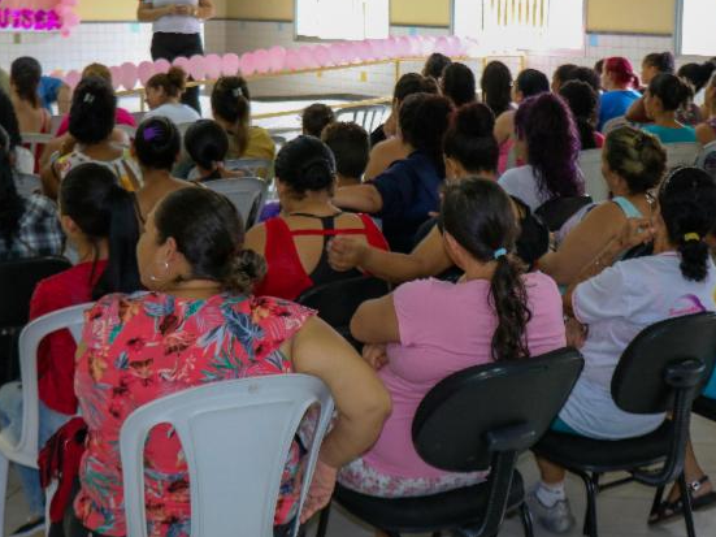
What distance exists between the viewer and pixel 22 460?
9.42 ft

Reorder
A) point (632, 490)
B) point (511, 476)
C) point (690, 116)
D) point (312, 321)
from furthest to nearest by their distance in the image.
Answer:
point (690, 116) → point (632, 490) → point (511, 476) → point (312, 321)

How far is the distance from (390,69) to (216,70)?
4.70 metres

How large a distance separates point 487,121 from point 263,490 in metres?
1.87

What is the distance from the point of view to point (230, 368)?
205cm

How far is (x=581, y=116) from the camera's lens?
516 centimetres

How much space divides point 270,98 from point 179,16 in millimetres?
5752

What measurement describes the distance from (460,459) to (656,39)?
31.0ft

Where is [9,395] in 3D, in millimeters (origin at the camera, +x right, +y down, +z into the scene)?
(-879, 321, 2975)

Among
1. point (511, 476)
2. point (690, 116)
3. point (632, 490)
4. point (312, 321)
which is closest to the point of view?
point (312, 321)

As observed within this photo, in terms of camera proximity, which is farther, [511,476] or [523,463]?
[523,463]

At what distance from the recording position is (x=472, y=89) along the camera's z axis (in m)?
5.29

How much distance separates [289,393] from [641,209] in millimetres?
1688

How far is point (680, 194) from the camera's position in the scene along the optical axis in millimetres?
2820

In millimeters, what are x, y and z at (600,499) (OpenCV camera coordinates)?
(727, 691, 3489)

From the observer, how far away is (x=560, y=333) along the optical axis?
2559mm

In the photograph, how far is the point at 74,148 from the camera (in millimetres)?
4434

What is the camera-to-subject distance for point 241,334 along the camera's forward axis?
80.7 inches

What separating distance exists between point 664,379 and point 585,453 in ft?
0.87

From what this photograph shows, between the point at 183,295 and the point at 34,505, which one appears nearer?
the point at 183,295

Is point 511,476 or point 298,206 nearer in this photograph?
point 511,476

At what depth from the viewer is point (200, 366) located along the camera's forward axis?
6.72 ft

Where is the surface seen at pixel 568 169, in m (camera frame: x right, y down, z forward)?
(0.73, -0.34, 4.01)
